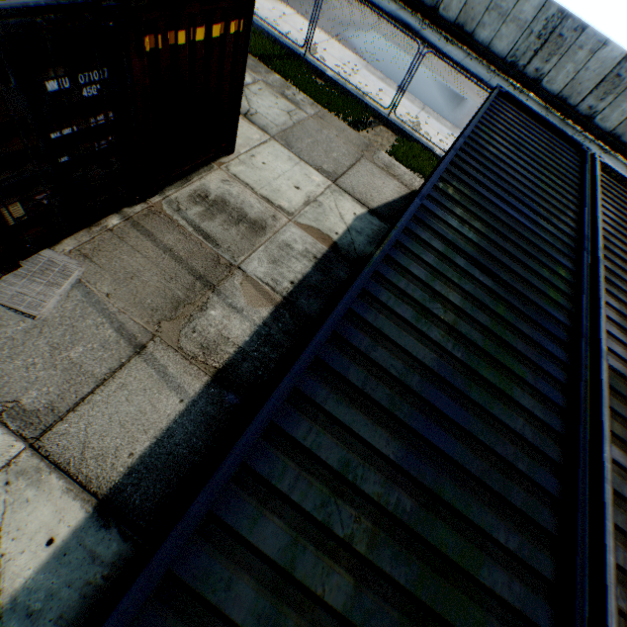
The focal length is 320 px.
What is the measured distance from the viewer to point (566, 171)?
251 inches

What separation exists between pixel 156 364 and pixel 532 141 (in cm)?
833

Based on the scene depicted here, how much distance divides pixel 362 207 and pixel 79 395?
719 cm

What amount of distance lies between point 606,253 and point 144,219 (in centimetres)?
798

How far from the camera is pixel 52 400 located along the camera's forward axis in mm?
4160

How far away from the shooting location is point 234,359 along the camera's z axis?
524 centimetres

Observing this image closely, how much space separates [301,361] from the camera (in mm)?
2279

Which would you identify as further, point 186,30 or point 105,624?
point 186,30

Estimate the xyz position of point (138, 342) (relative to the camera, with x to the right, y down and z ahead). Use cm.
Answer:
(-269, 45, 486)

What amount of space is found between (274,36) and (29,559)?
15188 mm

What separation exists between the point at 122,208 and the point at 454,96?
16318mm

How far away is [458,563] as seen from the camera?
2.08 meters

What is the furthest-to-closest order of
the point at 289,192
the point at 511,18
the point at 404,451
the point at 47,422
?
the point at 511,18 → the point at 289,192 → the point at 47,422 → the point at 404,451

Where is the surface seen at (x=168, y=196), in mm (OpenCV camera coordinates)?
(-2940, -2378, 6408)

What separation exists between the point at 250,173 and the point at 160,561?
7576 millimetres

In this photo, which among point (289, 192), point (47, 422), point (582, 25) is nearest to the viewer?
point (47, 422)

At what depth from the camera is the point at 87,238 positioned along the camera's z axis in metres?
5.40

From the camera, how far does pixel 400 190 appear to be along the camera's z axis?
30.6 ft

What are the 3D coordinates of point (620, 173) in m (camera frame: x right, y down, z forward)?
(6.84, -3.12, 7.07)

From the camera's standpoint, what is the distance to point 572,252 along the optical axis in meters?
4.72

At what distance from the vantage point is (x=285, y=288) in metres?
6.27

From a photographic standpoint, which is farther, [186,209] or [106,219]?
[186,209]

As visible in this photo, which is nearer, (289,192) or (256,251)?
(256,251)
